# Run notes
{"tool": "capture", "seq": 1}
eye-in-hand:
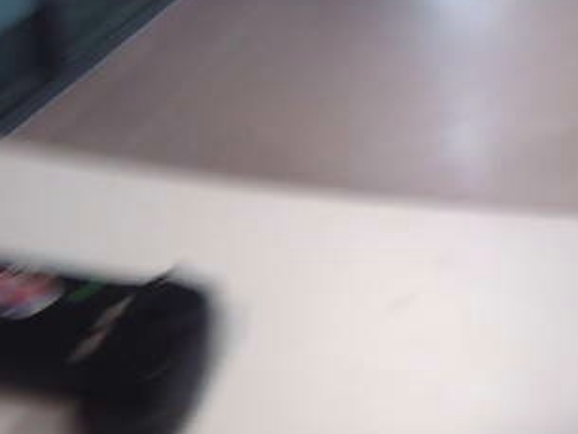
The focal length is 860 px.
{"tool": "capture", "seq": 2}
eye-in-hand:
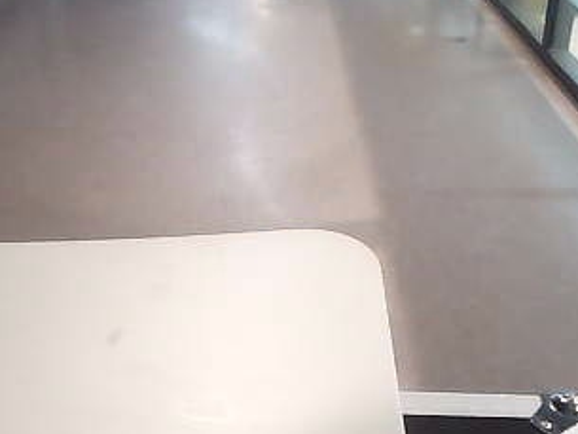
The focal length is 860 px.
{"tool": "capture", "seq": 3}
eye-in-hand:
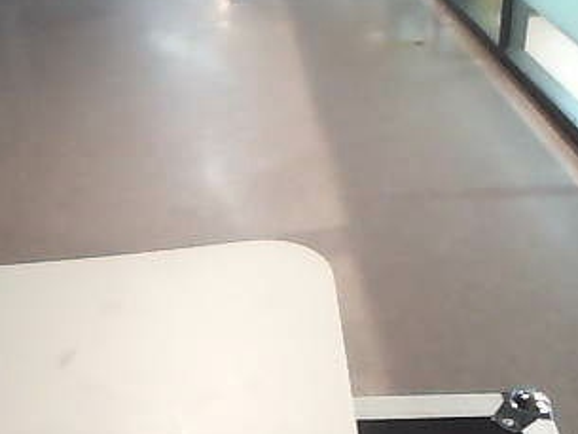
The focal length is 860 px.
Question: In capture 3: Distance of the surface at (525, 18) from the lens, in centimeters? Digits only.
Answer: 323.7

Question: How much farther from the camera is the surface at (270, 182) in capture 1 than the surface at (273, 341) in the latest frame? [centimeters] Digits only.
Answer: 161.3

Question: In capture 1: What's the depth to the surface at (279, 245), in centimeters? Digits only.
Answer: 54.6

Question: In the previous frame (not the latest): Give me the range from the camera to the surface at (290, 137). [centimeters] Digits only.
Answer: 262.7

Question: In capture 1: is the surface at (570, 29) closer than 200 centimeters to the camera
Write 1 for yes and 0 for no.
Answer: 0

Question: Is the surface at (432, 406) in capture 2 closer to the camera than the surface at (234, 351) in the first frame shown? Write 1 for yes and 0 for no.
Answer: 0

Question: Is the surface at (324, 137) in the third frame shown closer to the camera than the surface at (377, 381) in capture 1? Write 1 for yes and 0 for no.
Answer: 0

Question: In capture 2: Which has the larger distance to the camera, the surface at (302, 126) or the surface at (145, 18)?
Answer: surface at (145, 18)

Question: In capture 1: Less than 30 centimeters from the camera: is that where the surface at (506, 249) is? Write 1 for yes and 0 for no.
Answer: 0

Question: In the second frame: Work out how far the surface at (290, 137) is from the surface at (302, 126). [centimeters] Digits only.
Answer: 9.8

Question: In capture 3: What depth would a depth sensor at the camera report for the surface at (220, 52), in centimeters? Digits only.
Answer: 350.2

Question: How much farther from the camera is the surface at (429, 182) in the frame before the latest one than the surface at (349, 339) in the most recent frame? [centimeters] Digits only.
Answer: 62.5

